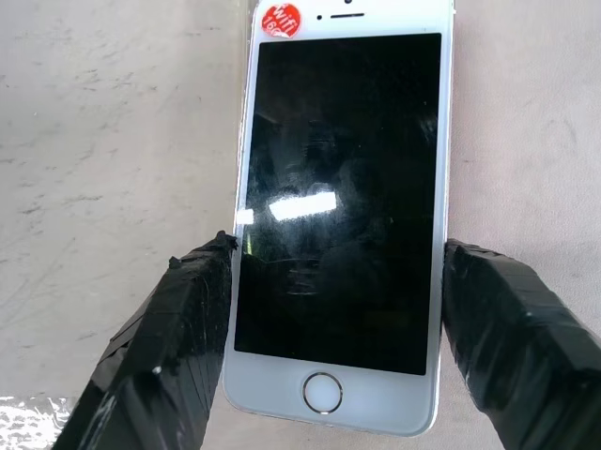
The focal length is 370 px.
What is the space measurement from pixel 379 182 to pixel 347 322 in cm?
3.7

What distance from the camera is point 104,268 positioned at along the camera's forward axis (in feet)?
0.395

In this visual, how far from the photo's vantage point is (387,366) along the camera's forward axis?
0.300ft

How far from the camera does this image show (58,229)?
12.2cm

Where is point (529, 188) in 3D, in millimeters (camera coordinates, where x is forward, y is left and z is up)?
(99, -63, 10)

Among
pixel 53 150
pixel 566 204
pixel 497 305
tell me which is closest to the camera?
pixel 497 305

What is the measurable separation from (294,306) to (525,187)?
0.229 ft

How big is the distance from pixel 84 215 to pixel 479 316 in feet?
0.389

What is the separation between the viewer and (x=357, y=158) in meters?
0.097

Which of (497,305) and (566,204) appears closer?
(497,305)

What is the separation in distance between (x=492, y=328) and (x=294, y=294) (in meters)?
0.047

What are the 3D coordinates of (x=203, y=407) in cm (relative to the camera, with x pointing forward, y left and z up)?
(7.4, 1.9, -3.7)

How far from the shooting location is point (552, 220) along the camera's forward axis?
9.8 cm

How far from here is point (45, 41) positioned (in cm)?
12.1

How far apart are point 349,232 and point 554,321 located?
0.048 meters

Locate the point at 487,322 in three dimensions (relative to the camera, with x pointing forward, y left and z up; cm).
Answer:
(7.3, -3.8, -1.9)

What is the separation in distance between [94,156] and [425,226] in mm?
105

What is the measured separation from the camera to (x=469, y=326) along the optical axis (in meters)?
0.081

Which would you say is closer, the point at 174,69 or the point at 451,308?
the point at 451,308

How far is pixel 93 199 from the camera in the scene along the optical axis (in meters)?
0.120

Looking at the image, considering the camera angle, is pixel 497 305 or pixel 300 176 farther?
pixel 300 176

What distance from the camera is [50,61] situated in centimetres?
12.1

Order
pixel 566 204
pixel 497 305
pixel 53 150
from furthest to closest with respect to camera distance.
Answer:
pixel 53 150 → pixel 566 204 → pixel 497 305
